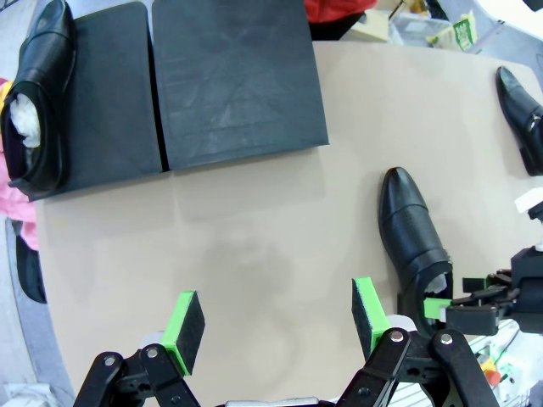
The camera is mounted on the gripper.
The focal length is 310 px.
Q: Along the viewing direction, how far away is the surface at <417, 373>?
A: 8.8 cm
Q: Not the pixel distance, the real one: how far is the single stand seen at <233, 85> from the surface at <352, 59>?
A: 25.3 cm
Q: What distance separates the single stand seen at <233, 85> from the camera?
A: 37.3 cm
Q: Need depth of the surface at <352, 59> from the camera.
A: 49.6 cm
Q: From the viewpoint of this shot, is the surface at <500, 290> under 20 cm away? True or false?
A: false
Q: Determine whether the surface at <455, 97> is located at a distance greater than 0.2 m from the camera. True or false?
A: true
